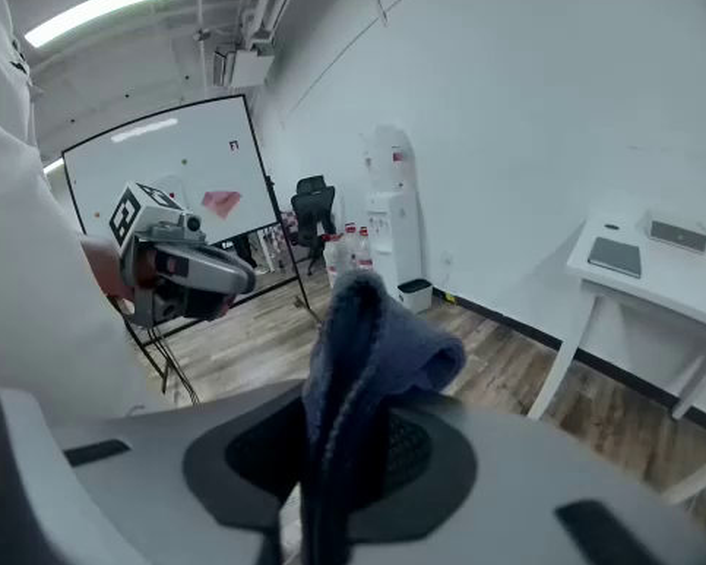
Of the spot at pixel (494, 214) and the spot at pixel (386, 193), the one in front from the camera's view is the spot at pixel (494, 214).
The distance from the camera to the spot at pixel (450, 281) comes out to 5 feet.
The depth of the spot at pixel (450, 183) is 4 feet.
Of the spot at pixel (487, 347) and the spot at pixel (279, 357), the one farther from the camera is the spot at pixel (279, 357).
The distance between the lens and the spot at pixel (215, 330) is 6 feet.
